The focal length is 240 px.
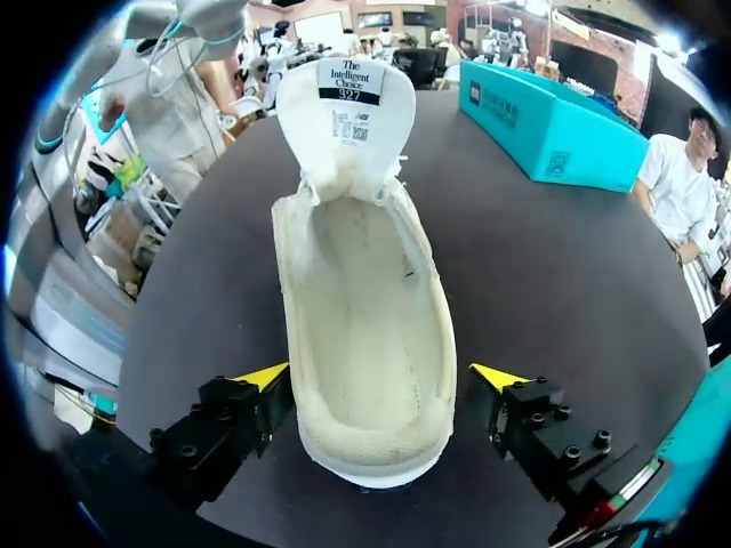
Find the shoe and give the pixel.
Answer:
[360, 309]

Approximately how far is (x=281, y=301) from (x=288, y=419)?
109mm

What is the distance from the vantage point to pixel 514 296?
0.195m

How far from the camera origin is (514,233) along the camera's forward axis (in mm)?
235

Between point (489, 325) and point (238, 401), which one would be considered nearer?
point (238, 401)

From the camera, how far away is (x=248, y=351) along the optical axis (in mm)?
189

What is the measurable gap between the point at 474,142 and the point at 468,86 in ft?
0.618

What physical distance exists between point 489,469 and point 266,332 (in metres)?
0.217

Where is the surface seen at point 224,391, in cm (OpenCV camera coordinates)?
(-5.4, 3.8, 6.4)

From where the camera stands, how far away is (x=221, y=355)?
188mm

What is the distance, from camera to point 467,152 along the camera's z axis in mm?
337

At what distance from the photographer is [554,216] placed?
0.247 m

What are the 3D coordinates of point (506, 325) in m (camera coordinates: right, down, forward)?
(0.105, 0.038, 0.181)

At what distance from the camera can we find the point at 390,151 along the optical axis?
12.2 cm

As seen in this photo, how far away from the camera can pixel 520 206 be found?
0.852ft

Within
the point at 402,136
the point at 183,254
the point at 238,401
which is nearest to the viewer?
the point at 238,401

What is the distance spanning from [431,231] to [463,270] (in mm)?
57

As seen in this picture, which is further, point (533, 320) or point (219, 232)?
point (219, 232)
